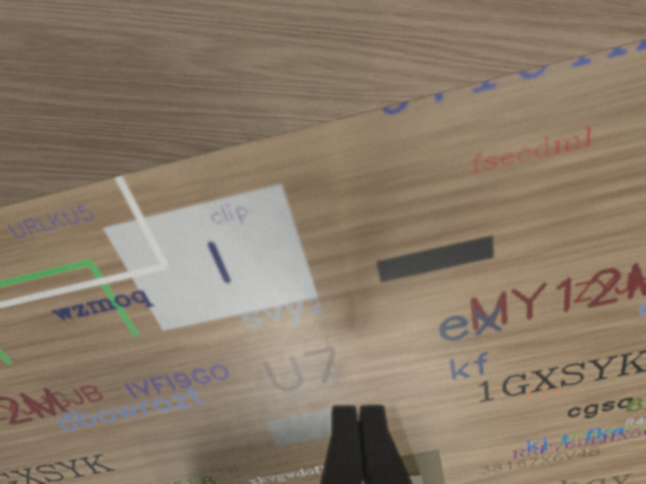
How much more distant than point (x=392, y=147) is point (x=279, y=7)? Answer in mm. Just about 793 millimeters.
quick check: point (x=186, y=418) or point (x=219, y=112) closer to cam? The nearer one is point (x=186, y=418).
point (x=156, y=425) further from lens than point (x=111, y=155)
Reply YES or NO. NO
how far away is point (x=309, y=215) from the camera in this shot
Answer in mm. It's roughly 98 millimeters from the lens.
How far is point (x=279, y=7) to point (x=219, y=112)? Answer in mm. ~268 millimeters
